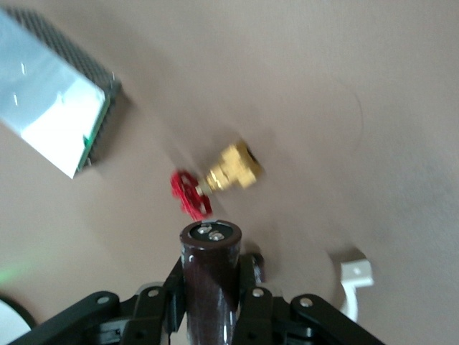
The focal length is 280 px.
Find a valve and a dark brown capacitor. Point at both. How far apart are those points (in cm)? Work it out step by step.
Valve: at (231, 169), depth ≈ 23.6 cm
Dark brown capacitor: at (209, 248), depth ≈ 12.5 cm
Difference in the image plane ≈ 3.9 cm
Depth difference = 23.6 − 12.5 = 11.1 cm
Straight-line distance = √(difference in the image plane² + depth difference²) = √(3.9² + 11.1²) = 11.8 cm
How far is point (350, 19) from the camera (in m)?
0.194
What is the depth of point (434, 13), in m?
0.181
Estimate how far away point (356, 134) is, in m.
0.222
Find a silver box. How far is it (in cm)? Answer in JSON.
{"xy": [54, 122], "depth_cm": 25.3}
